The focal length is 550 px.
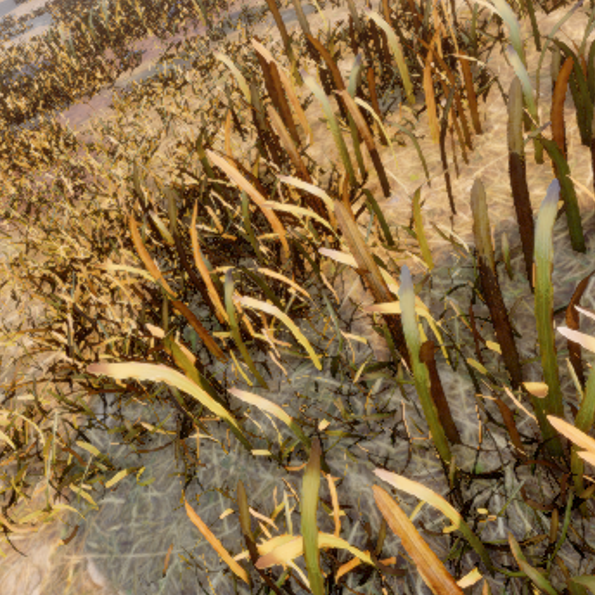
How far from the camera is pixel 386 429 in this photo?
3037mm

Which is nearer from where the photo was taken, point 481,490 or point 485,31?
point 481,490

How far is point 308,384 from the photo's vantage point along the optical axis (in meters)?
3.39

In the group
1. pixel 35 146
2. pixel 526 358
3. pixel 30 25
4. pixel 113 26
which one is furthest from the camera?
pixel 30 25

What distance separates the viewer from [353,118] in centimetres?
391

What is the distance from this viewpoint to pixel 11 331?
4913 mm

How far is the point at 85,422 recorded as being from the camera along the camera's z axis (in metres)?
3.87

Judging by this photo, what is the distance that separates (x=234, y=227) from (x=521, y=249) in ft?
7.72

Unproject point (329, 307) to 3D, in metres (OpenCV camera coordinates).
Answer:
(0.16, 0.03, 3.29)

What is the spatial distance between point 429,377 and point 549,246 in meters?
0.70

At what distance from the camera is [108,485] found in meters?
3.20

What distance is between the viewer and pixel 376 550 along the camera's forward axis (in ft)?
7.99

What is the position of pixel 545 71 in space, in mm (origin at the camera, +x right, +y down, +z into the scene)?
(2162, -2012, 4912)

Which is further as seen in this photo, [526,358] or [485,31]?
[485,31]

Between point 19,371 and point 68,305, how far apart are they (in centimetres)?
68

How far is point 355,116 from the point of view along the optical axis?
391cm

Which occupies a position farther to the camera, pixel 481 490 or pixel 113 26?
pixel 113 26

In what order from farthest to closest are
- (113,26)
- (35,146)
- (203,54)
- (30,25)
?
(30,25) → (113,26) → (203,54) → (35,146)

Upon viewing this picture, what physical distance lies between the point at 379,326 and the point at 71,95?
8.11m

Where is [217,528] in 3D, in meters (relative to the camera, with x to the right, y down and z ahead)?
(-0.43, 1.14, 3.04)

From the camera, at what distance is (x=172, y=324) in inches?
159

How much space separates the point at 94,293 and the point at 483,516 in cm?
324

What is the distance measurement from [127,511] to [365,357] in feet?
5.30
